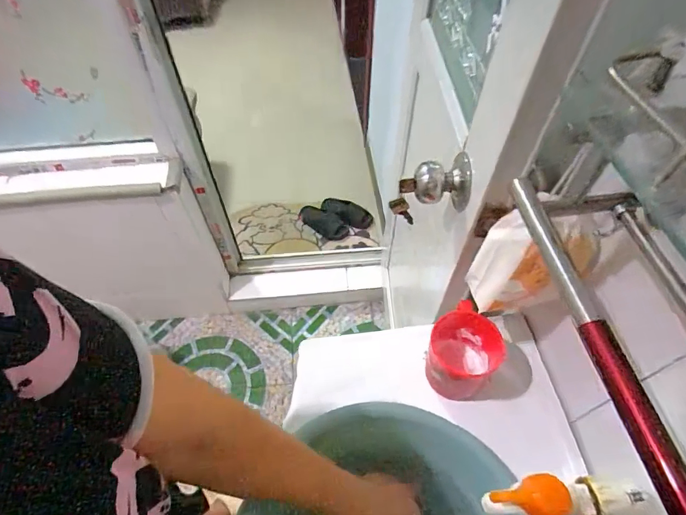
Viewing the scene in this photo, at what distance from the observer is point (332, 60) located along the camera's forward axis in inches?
44.40

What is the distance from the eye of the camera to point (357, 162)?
1.615m

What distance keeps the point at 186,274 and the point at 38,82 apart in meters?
0.663

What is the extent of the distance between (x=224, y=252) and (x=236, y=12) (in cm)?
70.7

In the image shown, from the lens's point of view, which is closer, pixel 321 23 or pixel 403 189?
pixel 403 189

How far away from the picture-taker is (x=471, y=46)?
80.6cm

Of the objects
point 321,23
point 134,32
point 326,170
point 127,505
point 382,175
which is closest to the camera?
point 127,505

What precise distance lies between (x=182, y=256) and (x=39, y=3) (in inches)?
29.20

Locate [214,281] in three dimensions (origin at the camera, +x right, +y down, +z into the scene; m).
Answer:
(-0.450, 0.086, 1.368)

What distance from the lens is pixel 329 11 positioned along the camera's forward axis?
91.8 centimetres

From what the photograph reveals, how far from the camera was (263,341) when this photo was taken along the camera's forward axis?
54.73 inches

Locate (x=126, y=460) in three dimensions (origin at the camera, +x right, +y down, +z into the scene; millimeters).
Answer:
(-123, 115, 220)

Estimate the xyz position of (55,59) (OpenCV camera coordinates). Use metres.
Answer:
(-0.625, -0.429, 0.836)

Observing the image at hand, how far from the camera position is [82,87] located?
2.910 ft

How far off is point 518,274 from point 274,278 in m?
1.072

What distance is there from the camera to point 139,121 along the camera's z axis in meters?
0.963

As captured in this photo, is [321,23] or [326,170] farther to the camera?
[326,170]

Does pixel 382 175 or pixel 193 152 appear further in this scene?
pixel 382 175

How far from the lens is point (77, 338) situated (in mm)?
218

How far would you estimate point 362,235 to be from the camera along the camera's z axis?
68.34 inches

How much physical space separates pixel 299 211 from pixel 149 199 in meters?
0.859

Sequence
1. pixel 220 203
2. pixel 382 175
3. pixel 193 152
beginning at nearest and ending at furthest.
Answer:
pixel 193 152, pixel 220 203, pixel 382 175

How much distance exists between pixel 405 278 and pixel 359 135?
0.558m
